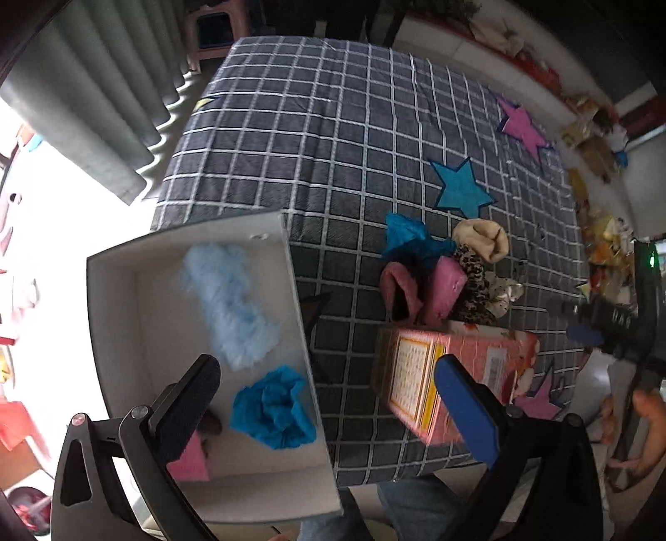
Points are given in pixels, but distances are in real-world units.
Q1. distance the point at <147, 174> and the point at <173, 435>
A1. I'd say 112.8 cm.

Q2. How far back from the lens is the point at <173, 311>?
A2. Roughly 25.5 cm.

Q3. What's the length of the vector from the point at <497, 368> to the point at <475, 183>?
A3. approx 31.0 cm

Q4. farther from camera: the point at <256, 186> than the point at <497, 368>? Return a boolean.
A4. True

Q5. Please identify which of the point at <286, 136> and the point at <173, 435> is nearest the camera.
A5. I'd say the point at <173, 435>.

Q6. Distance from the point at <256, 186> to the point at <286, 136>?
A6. The distance is about 8.5 cm.

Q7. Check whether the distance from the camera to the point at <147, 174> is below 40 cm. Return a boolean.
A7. False

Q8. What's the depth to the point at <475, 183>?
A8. Close to 33.6 cm.

